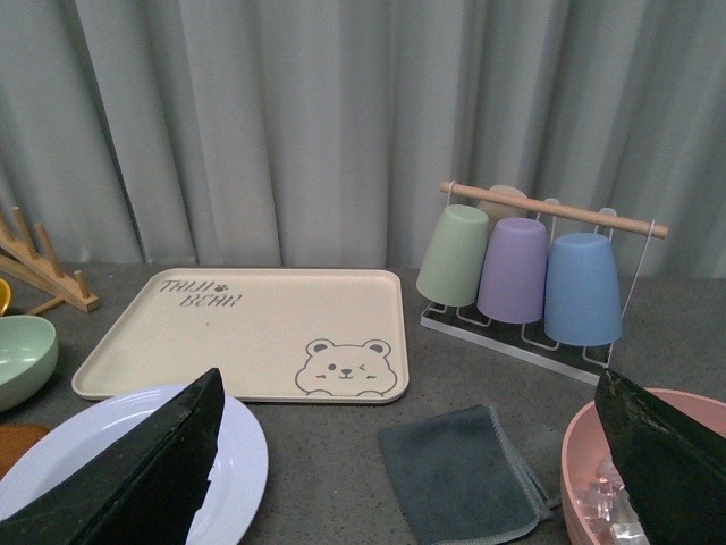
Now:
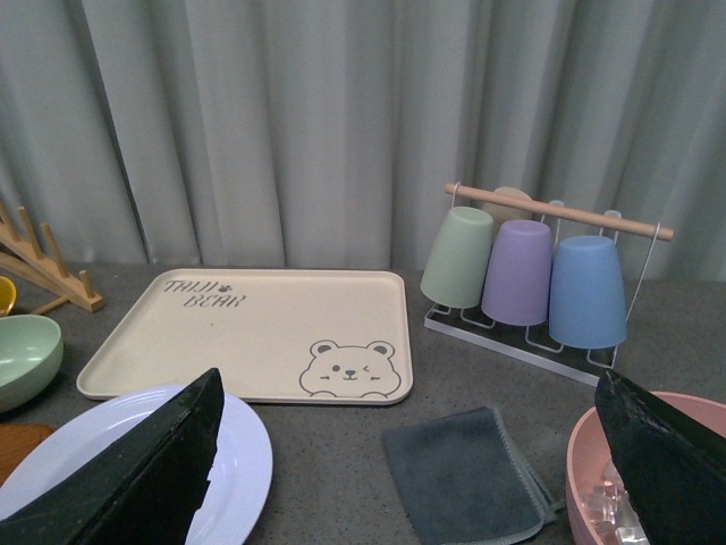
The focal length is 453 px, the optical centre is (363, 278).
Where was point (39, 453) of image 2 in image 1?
[33, 454]
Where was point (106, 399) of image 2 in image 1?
[101, 399]
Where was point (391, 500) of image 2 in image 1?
[387, 498]
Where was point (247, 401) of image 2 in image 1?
[243, 400]
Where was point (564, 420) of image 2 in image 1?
[559, 418]
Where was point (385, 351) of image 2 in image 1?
[381, 350]
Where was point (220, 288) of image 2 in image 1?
[216, 288]
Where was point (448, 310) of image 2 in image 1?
[444, 308]
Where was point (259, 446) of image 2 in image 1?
[254, 445]
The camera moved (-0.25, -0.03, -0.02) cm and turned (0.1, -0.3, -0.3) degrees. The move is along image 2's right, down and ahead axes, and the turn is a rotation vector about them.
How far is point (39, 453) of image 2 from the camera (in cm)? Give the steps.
Same point in image 1: (33, 454)
Lens distortion: small
Corrected for the turn = (33, 454) rotated by (-0.1, 0.3, 0.3) degrees = (35, 453)
Parallax in x = 35 - 39 = -4 px, too small to triangulate
Depth by eye: about 39.2 cm
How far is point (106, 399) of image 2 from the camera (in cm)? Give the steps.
Same point in image 1: (101, 399)
Lens distortion: small
Corrected for the turn = (101, 399) rotated by (-0.1, 0.3, 0.3) degrees = (103, 398)
Parallax in x = 103 - 106 = -3 px, too small to triangulate
Depth by eye: about 49.9 cm
